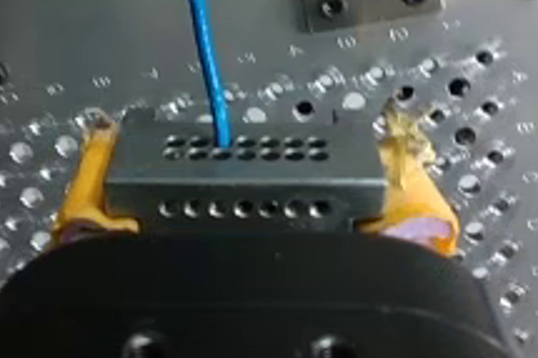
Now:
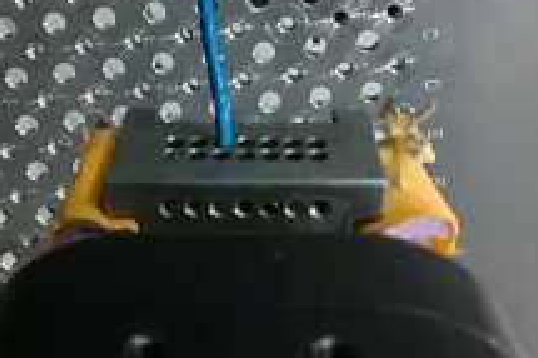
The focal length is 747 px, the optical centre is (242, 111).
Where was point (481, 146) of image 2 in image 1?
out of view
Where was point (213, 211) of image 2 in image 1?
moved
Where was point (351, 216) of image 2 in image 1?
on the gripper
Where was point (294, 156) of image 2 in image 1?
on the gripper
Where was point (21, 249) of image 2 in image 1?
out of view
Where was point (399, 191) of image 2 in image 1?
on the gripper
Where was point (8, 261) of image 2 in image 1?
out of view
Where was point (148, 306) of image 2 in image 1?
on the gripper
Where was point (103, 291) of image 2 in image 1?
on the gripper
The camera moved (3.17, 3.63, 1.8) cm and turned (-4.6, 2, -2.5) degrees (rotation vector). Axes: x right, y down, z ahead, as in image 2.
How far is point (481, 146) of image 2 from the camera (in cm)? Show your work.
Same point in image 1: out of view, so can't triangulate
Depth ≈ 29.4 cm
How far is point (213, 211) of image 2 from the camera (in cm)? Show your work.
Same point in image 1: it moved, so can't triangulate
Depth ≈ 11.6 cm
